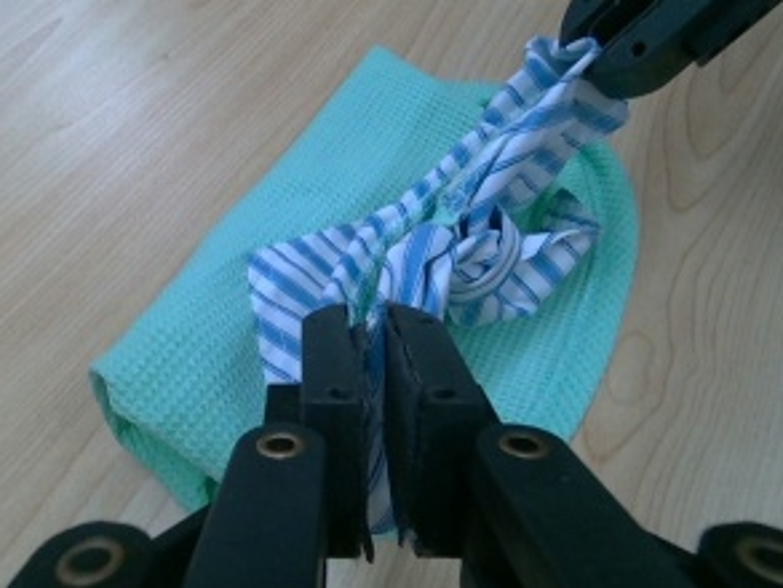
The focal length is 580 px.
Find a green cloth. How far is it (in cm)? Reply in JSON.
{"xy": [175, 378], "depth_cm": 15.3}
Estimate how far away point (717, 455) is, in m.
0.16
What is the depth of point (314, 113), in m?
0.23
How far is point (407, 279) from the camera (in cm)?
12.5
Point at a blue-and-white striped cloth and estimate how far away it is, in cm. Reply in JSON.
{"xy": [439, 255], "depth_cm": 12.9}
